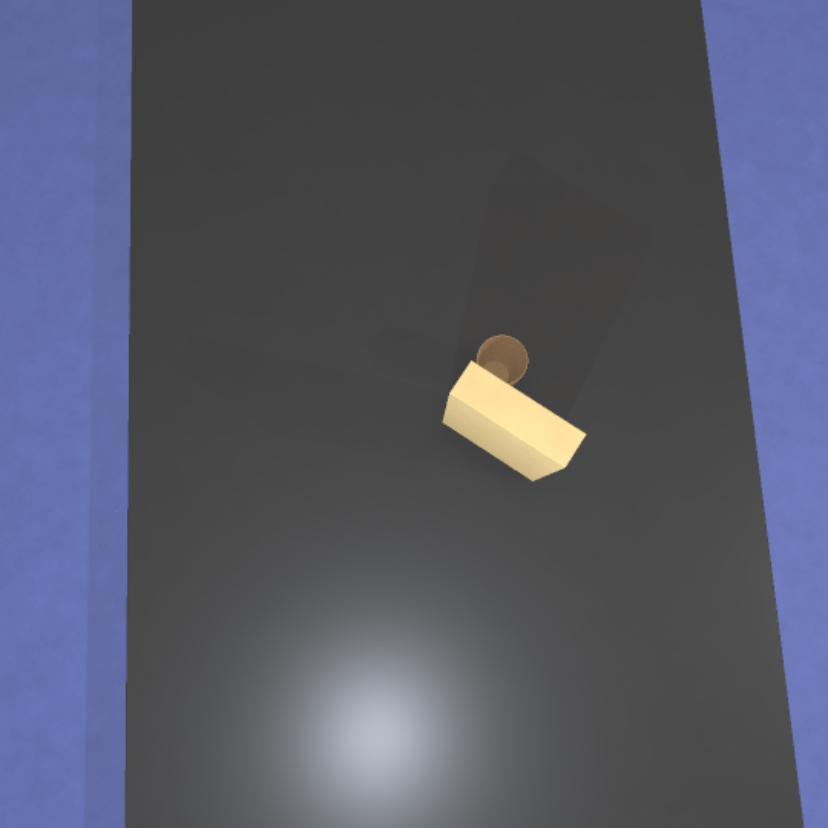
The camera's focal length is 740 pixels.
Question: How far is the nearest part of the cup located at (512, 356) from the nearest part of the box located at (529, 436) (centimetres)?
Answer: 2.0

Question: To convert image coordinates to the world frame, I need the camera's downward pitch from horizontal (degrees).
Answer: 81

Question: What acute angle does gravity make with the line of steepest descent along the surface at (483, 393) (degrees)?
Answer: 90

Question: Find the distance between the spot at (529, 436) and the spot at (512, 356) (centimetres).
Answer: 22.2

